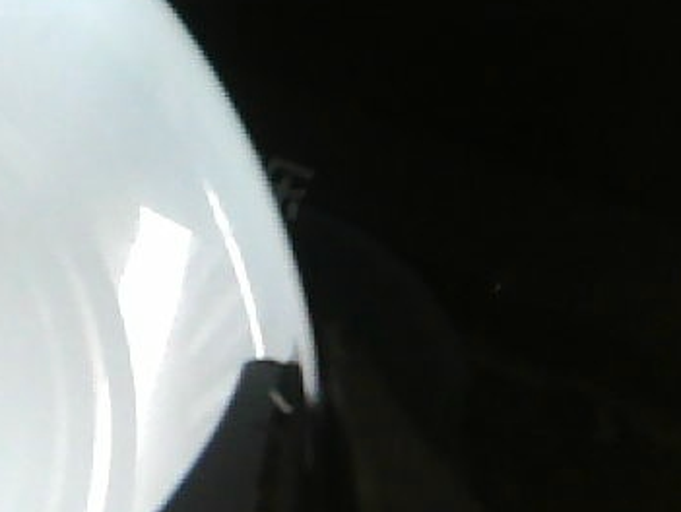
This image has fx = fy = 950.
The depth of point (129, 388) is 14 cm.
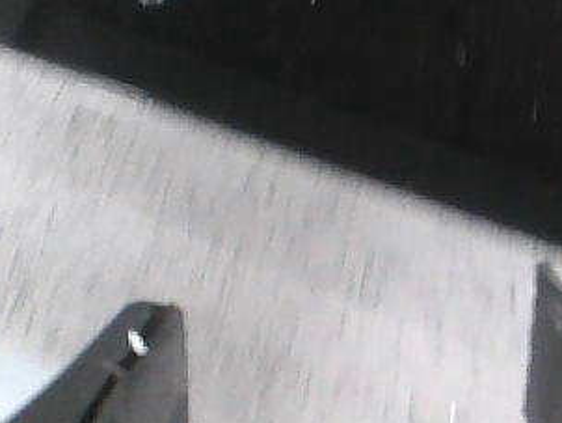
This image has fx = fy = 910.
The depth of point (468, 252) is 27 cm.
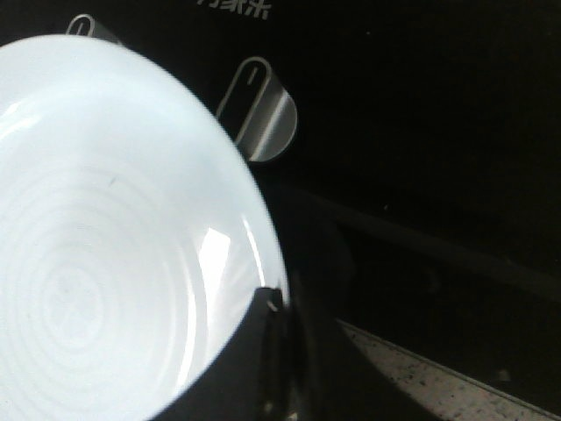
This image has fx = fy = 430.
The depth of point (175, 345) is 14 cm.
